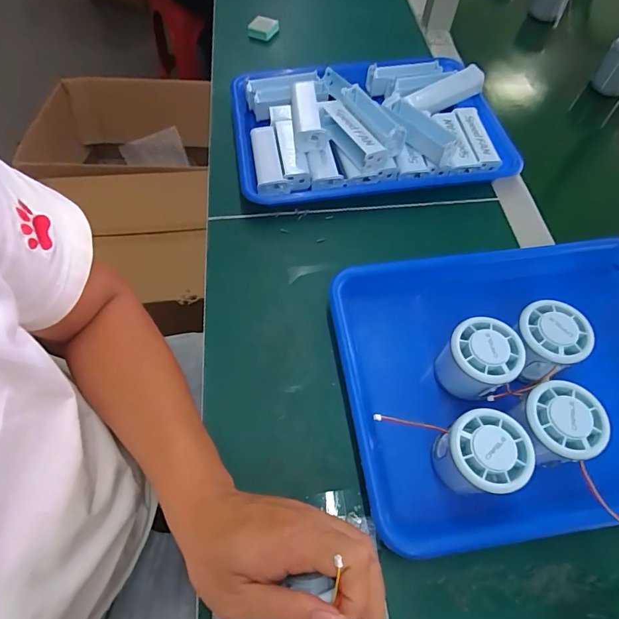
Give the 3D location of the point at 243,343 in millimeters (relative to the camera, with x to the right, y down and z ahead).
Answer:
(-65, 34, 396)

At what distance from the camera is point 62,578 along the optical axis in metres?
0.28

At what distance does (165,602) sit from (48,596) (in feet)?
0.54

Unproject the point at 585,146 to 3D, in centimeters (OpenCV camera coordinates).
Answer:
(65.1, -38.4, 96.1)

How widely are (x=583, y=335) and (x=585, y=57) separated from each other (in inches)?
53.25

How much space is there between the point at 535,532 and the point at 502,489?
5.2 cm

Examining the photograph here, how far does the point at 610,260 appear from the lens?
1.412 ft

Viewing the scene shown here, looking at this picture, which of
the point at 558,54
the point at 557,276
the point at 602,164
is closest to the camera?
the point at 557,276

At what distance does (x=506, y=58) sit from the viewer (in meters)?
1.17

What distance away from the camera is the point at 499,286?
43.5cm

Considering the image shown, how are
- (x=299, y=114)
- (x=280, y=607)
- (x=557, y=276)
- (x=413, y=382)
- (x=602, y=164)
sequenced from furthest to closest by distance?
(x=602, y=164) → (x=299, y=114) → (x=557, y=276) → (x=413, y=382) → (x=280, y=607)

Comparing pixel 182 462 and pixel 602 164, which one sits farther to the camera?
pixel 602 164

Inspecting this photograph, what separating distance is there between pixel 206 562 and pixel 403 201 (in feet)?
1.37

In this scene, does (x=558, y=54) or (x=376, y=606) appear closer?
(x=376, y=606)

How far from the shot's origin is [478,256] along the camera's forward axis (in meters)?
0.42

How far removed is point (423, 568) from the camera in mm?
299

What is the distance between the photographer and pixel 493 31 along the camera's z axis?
109.3 centimetres

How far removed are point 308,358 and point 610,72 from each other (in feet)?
2.11

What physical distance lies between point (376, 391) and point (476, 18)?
3.708 feet

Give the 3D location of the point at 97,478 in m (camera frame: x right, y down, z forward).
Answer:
(-0.174, 0.138, 0.325)

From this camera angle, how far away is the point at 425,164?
0.48 metres

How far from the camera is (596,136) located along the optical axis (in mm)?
936

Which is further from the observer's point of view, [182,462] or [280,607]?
[182,462]
